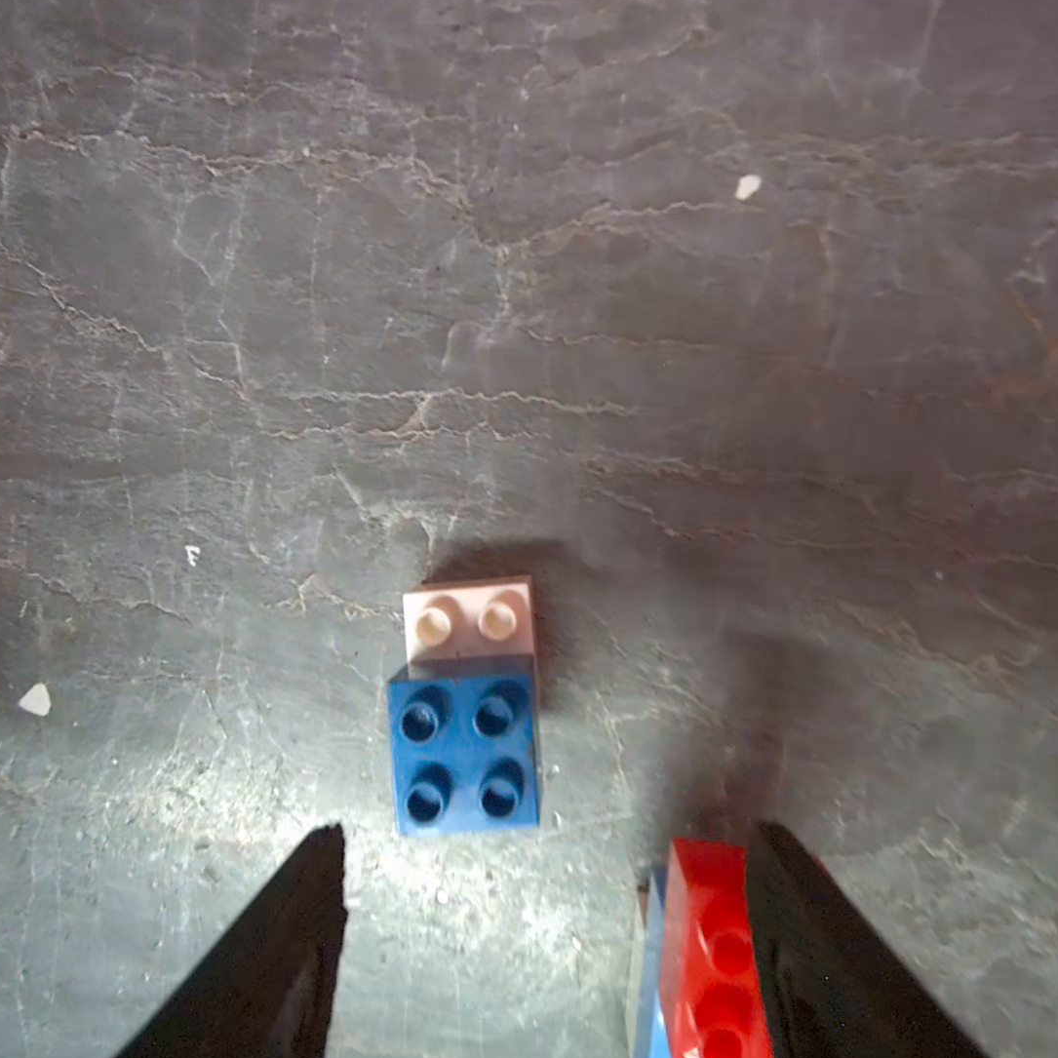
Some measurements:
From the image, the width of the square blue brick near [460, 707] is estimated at 3.1 centimeters.
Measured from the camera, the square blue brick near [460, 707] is 14.5 centimeters away.
